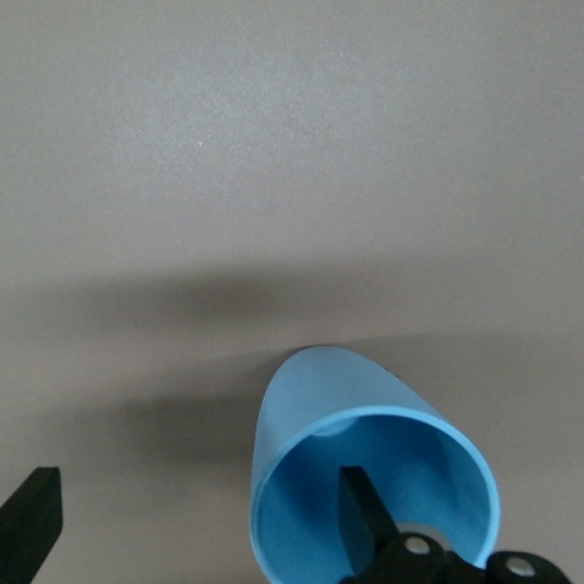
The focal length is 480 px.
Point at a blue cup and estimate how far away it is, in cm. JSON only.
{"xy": [334, 412], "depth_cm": 15.5}
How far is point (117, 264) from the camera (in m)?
0.237
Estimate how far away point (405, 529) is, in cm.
13.4
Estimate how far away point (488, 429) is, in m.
0.255
